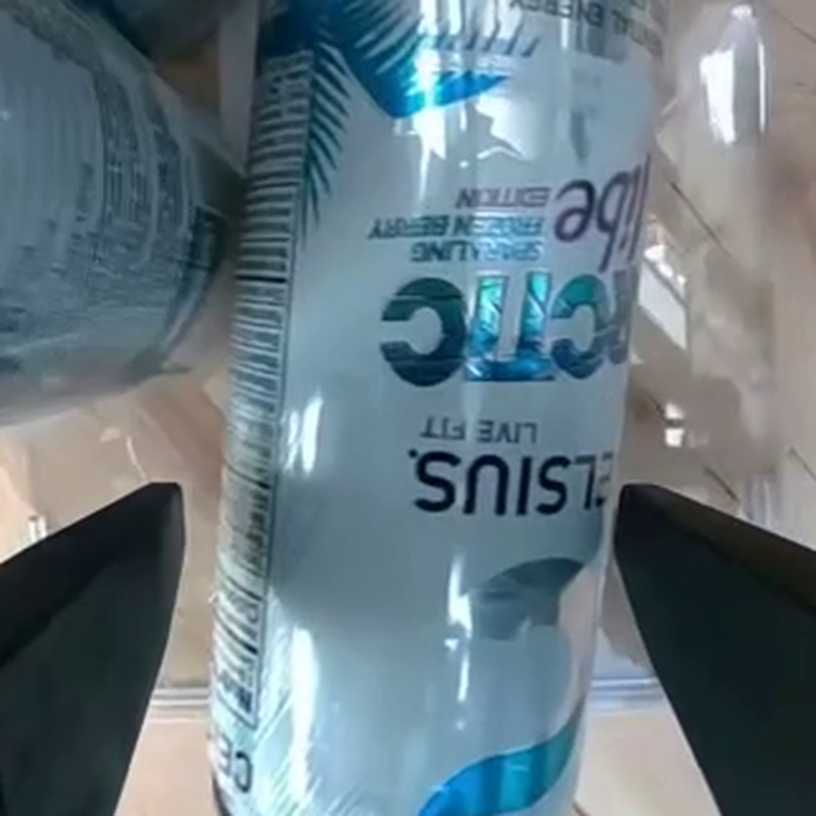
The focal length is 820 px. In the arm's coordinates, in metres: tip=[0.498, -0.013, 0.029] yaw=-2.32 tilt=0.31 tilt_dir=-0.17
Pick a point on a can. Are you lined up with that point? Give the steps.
Can: at (466, 31)
Where the gripper would land: (415, 524)
Gap right in the picture ~ 0.006 m
Gap up in the picture ~ 0.057 m
Picture right, in the arm's axes = (cos(yaw), sin(yaw)) = (cos(-2.32), sin(-2.32)) = (-0.681, -0.732)
Picture up, in the arm's axes = (-sin(yaw), cos(yaw)) = (0.732, -0.681)
Move = gap right * picture right + gap up * picture up = 0.006 * (-0.681, -0.732) + 0.057 * (0.732, -0.681) = (0.038, -0.043) m
New position = tip + move = (0.498, -0.013) + (0.038, -0.043) = (0.536, -0.056) m
Length of the move = sqrt(0.038**2 + (-0.043)**2) = 0.057 m
Lined up (within 0.02 m)? 0.057 >= 0.02, so no
